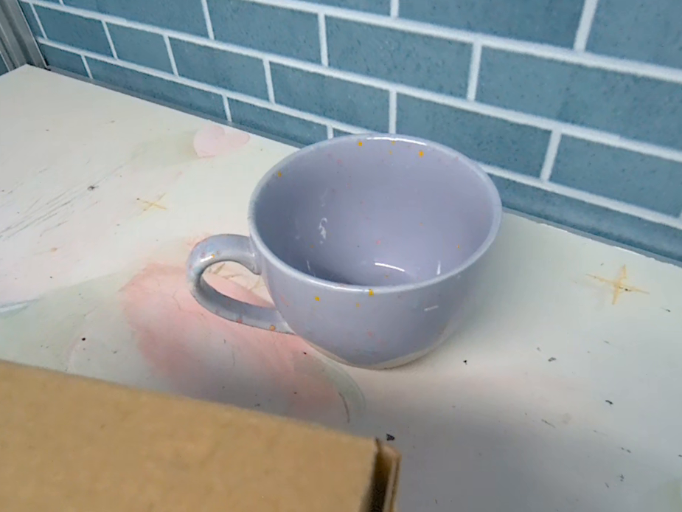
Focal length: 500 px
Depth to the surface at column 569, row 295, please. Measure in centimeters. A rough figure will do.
30 centimeters
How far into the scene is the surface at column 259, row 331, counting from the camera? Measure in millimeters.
293 millimeters
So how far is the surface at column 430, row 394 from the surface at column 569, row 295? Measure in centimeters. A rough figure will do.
11 centimeters
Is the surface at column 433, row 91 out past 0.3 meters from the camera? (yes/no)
yes
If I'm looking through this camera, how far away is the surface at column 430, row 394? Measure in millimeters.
253 millimeters
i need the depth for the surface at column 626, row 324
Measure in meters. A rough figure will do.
0.28 meters
